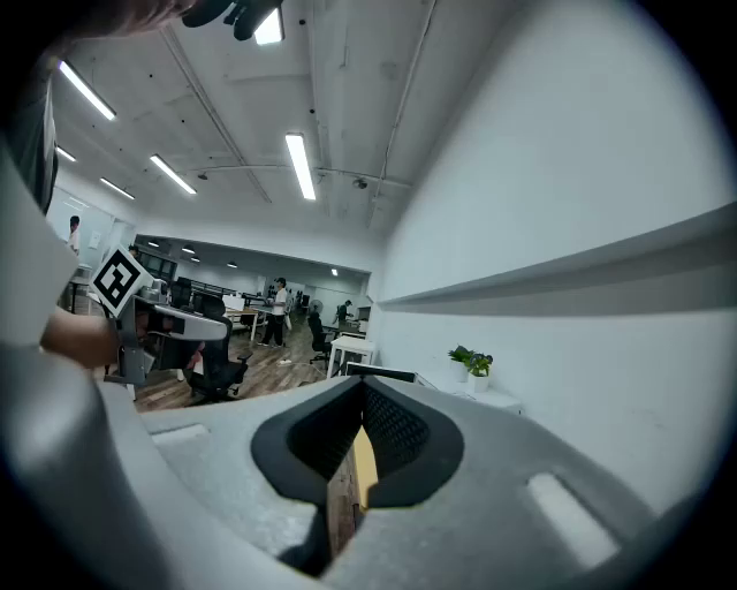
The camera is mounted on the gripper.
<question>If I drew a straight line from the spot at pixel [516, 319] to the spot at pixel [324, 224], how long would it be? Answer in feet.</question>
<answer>12.0ft</answer>
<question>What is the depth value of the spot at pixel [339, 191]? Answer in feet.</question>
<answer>9.0ft</answer>
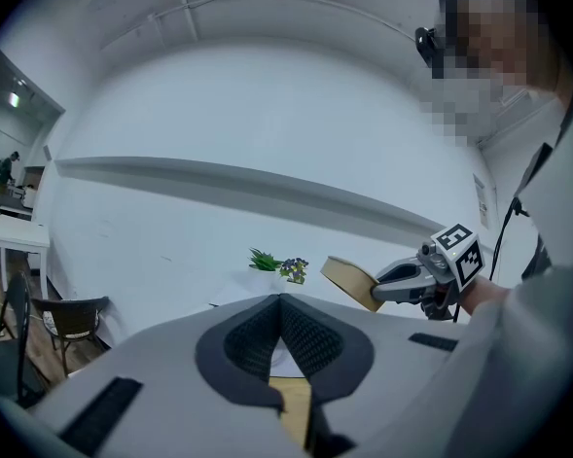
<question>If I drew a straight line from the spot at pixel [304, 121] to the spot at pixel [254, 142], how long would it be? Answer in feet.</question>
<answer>1.0ft</answer>
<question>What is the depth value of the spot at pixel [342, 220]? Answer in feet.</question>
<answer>2.6ft</answer>
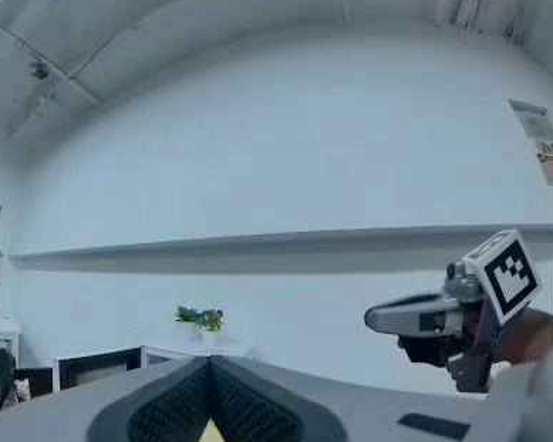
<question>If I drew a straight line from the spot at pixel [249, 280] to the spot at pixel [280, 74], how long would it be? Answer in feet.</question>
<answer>4.1ft</answer>
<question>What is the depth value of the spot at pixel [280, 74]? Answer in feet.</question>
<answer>4.2ft</answer>
